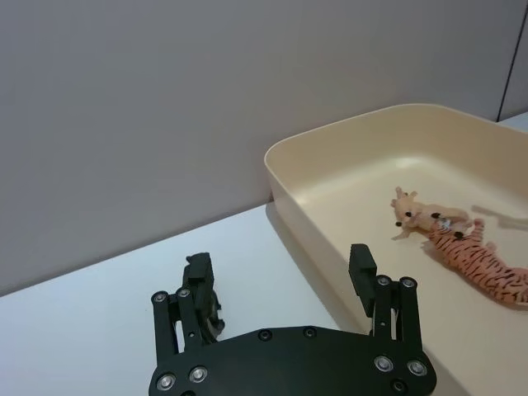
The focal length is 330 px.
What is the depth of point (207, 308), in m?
0.155
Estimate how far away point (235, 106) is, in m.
0.331
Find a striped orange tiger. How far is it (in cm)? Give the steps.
Pixel: (464, 253)
Endpoints: (443, 218), (520, 303)
Apparent size = √((520 - 443)² + (303 - 218)²) = 115 px
Real size ≈ 9.6 cm
Distance = focal length × real size / apparent size = 330 × 9.6 / 115 = 27.5 cm
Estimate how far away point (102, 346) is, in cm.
25.8
